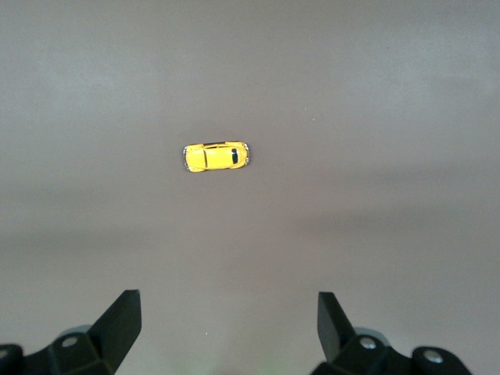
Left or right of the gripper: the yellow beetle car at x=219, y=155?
left
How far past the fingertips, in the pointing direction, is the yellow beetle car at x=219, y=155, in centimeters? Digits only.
35.2
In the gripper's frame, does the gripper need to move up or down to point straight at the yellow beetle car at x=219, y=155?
up
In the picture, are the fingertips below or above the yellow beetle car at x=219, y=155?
below
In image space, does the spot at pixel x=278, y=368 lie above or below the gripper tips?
below
